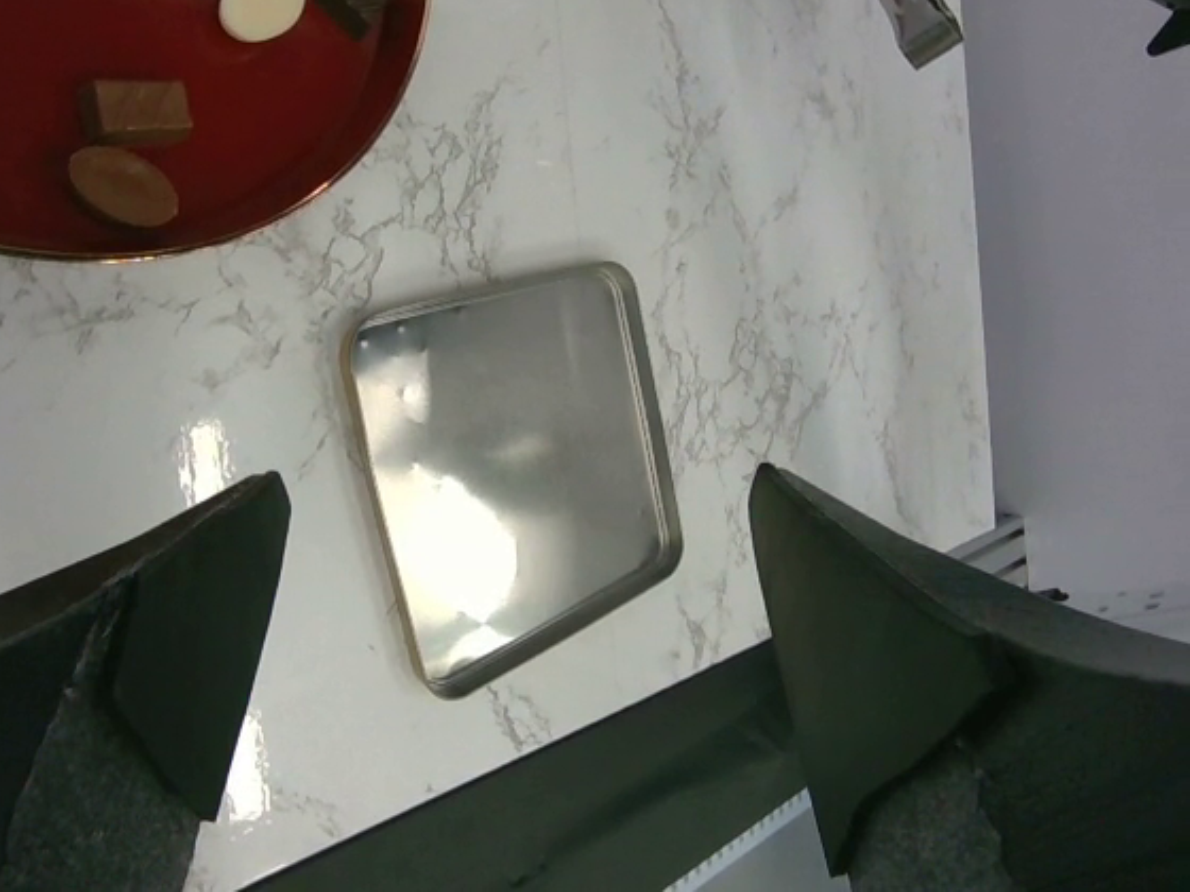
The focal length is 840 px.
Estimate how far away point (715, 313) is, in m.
0.532
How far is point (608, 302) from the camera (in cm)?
47.0
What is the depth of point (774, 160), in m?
0.577
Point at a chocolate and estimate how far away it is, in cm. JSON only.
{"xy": [120, 111], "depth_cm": 29.4}
